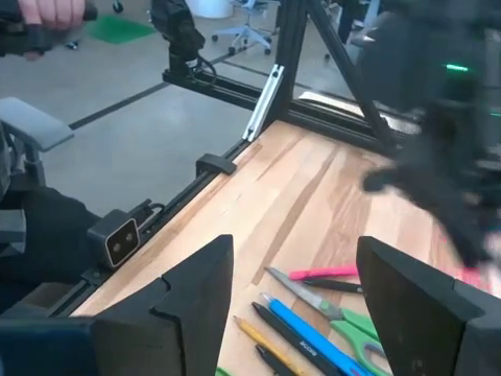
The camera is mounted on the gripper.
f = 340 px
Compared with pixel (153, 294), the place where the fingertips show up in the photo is higher.
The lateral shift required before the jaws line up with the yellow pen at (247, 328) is 2.6 cm to the left.
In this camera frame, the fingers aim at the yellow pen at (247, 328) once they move down.
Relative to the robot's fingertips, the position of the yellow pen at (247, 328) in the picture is lower.
